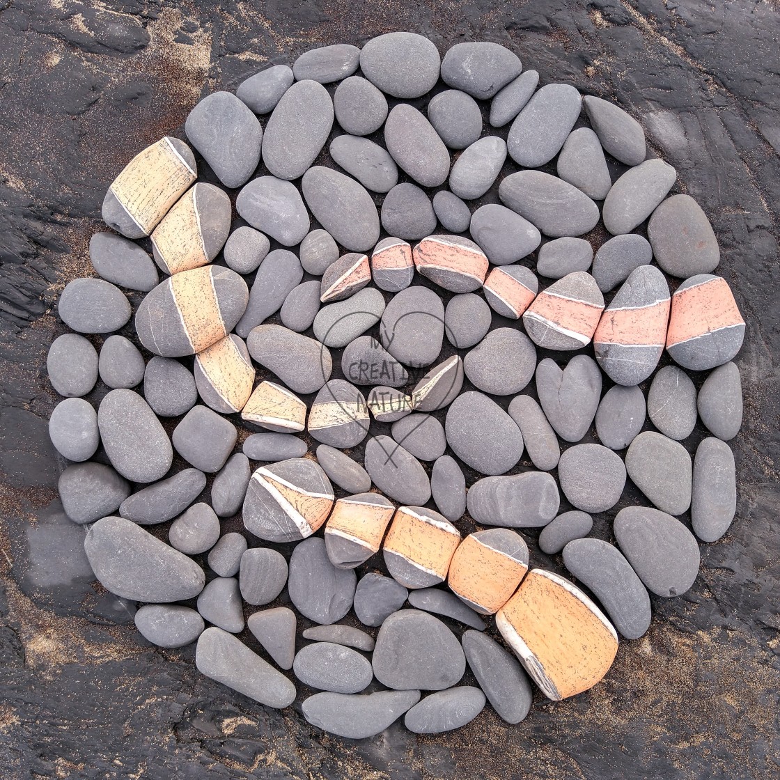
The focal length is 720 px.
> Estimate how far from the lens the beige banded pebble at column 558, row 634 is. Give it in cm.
53.9 centimetres
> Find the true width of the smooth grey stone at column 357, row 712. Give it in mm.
33 millimetres
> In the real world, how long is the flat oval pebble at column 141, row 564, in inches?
3.7 inches
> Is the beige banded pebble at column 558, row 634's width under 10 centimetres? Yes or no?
yes
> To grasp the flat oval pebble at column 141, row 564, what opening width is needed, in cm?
5.0 centimetres
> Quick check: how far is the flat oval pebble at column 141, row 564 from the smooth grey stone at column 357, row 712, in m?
0.197 metres
